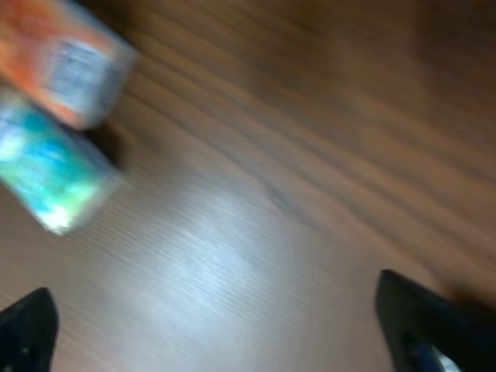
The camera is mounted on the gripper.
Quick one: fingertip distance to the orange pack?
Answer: 0.162 metres
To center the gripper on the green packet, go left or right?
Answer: left
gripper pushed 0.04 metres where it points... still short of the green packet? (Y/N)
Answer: Y
